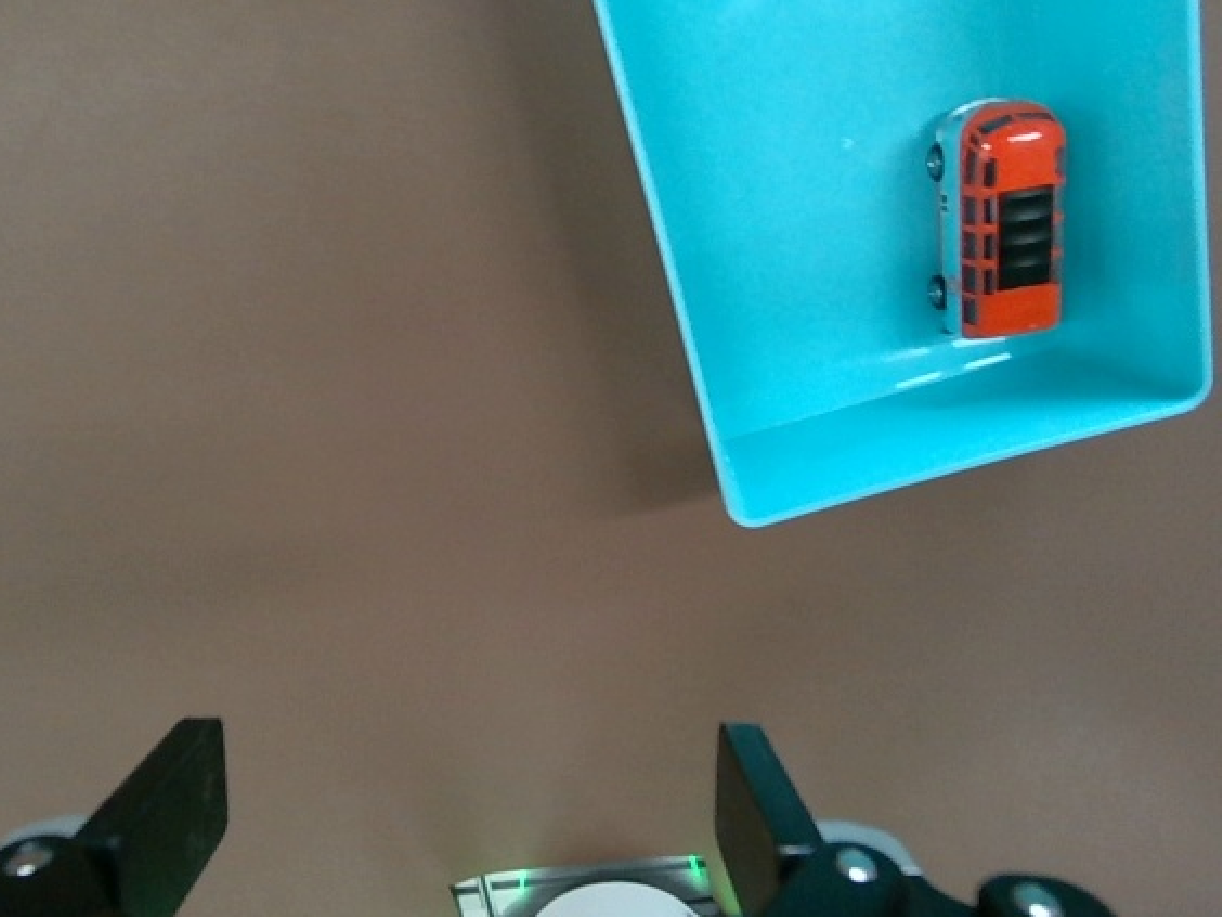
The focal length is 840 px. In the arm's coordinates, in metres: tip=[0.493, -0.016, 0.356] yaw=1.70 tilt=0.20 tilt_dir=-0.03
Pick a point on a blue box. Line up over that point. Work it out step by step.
Blue box: at (796, 53)
Spot straight below the gripper: (527, 350)
Offset right in the picture: about 0.147 m
Offset up in the picture: about 0.162 m
Picture right, in the arm's axes = (cos(yaw), sin(yaw)) = (cos(1.70), sin(1.70)) = (-0.129, 0.992)
Picture up, in the arm's axes = (-sin(yaw), cos(yaw)) = (-0.992, -0.129)
Move = offset right * picture right + offset up * picture up = 0.147 * (-0.129, 0.992) + 0.162 * (-0.992, -0.129) = (-0.180, 0.125) m
Target = tip + move = (0.493, -0.016) + (-0.180, 0.125) = (0.313, 0.109) m
Distance to move = sqrt((-0.180)^2 + 0.125^2) = 0.219 m
Already lined up (within 0.02 m)? 0.219 >= 0.02, so no
